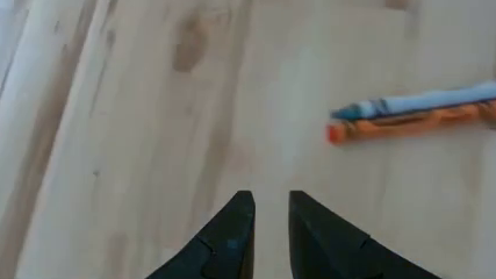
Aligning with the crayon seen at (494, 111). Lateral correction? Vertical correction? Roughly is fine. right: 107 mm and up: 11 mm
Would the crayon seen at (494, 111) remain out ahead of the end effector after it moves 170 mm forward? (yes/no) no
